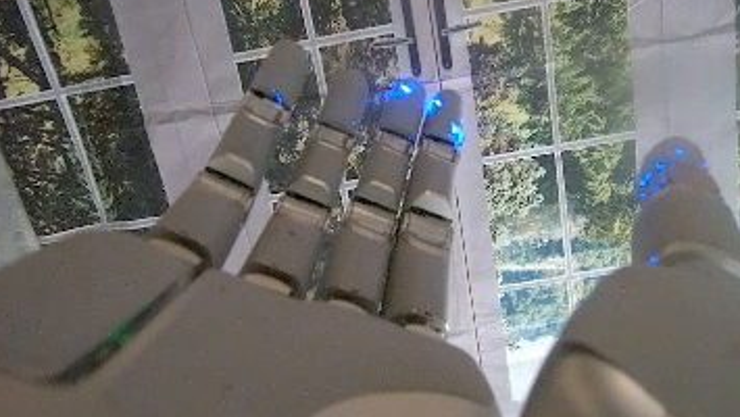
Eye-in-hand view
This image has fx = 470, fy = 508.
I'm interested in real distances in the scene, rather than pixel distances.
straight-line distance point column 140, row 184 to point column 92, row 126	100mm
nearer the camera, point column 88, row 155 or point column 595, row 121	point column 595, row 121
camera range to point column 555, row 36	621mm
